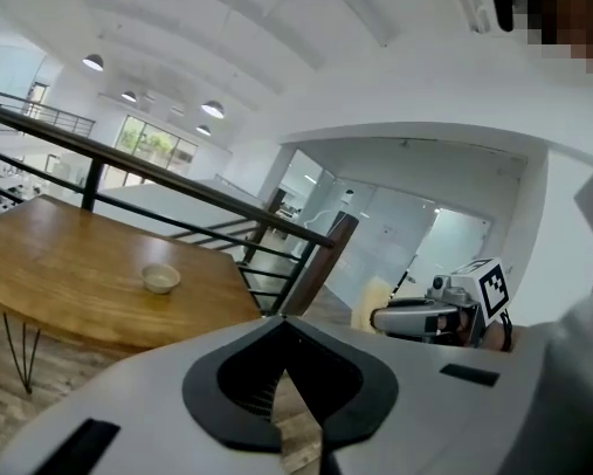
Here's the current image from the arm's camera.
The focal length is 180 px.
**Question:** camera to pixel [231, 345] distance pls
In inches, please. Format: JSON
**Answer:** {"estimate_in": 2.7}

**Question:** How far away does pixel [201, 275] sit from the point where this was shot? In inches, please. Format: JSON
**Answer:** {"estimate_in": 24.9}

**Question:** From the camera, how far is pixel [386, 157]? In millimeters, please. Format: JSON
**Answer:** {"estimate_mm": 2954}

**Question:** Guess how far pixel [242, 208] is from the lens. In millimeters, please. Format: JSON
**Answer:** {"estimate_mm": 948}

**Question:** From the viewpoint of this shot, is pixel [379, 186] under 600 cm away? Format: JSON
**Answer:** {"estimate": true}

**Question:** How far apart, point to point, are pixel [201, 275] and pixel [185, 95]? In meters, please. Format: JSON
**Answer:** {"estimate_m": 6.213}

